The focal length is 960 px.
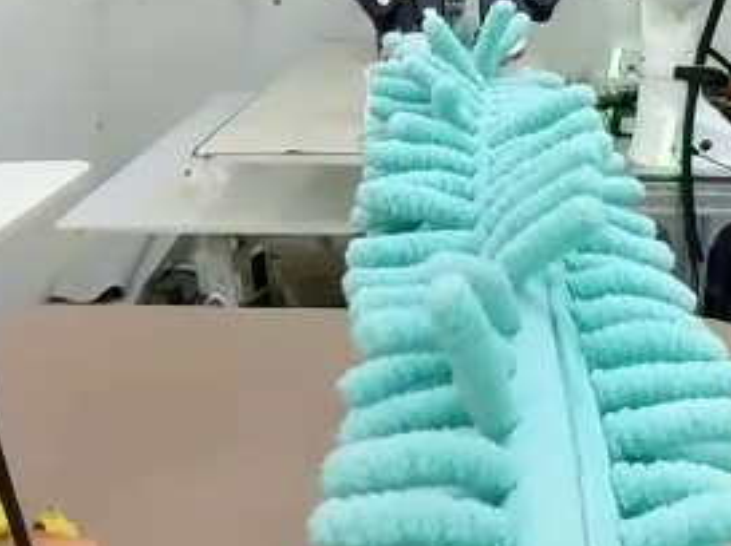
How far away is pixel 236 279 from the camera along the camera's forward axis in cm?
205.9

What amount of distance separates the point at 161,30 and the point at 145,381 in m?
2.659

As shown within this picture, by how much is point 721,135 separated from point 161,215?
3.329 ft

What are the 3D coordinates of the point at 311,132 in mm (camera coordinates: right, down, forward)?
(-95, -241, 1647)

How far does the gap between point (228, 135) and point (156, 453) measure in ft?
3.755

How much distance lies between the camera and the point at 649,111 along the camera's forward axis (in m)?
1.594

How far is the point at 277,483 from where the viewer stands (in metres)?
0.548

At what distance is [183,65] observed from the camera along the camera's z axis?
315.5cm

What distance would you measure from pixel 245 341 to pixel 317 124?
1025 millimetres

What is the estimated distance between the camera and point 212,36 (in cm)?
310.8

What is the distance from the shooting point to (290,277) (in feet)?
7.463

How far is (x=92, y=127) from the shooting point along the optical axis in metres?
3.106

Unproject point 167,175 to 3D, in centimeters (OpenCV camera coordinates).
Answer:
(-42.1, -20.8, 201.3)

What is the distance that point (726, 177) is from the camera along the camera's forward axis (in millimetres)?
1509

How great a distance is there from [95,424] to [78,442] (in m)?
0.023

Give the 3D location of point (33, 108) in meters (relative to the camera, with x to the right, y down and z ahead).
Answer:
(-0.972, -0.483, 2.687)

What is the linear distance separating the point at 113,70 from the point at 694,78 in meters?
2.202

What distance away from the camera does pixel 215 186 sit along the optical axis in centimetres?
192.0
